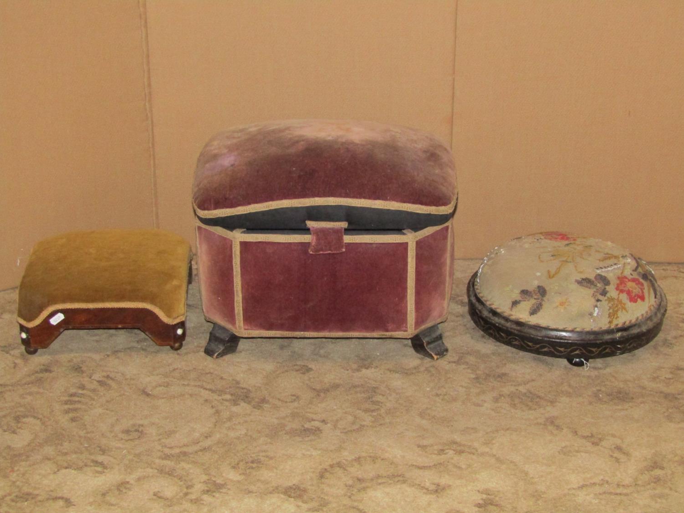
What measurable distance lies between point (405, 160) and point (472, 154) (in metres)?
0.70

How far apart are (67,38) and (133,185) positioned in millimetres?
533

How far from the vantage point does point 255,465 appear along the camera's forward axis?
1.82 m

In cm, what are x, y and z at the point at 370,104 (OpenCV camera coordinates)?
(10, -51, 274)

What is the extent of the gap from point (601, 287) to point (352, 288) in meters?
0.67

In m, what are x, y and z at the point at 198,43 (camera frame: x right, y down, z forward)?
(-0.47, -0.70, 2.65)

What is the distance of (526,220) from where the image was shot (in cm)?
287

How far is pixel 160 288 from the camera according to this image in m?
2.23

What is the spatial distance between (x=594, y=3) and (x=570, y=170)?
552mm

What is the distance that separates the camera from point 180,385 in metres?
2.14

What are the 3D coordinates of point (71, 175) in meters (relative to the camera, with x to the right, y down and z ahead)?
(-0.88, -0.27, 2.66)

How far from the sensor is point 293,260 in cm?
214

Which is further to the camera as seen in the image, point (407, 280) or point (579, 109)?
point (579, 109)

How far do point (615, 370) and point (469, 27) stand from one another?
1.18 meters

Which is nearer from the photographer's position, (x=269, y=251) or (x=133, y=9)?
(x=269, y=251)

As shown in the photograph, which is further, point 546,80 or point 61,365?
point 546,80

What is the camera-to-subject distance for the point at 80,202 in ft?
8.87

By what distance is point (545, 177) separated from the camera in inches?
111

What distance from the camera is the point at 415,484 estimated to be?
176cm

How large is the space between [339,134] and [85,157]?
3.09ft

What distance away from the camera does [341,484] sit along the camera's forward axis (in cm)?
176
